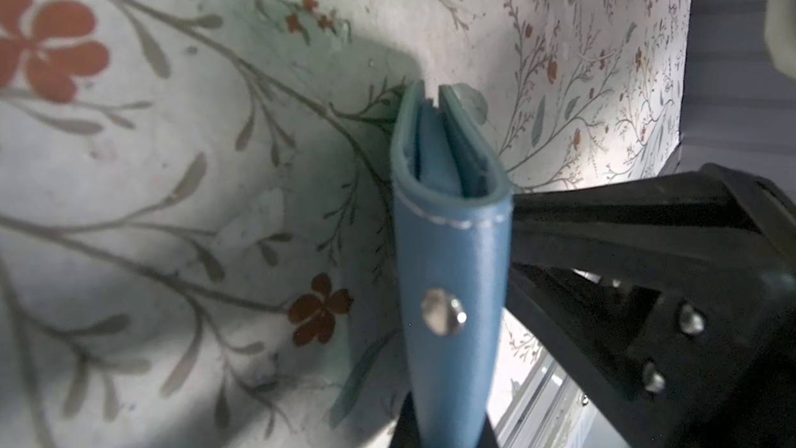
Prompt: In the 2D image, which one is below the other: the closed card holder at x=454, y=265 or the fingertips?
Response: The fingertips.

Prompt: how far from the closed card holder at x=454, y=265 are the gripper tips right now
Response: Approx. 5.4 cm.

